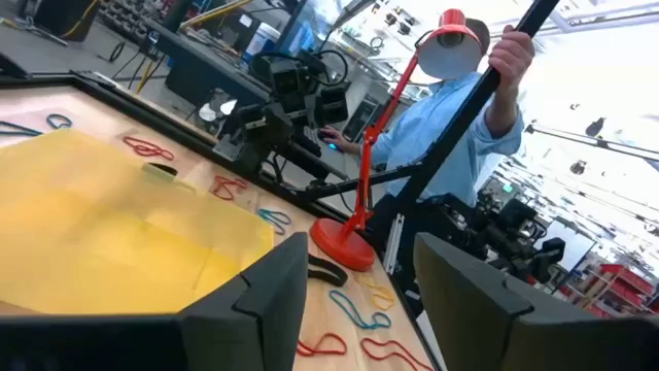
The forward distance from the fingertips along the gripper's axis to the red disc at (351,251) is 34.7 cm.
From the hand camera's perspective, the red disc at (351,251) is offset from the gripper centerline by 20.7 cm down.
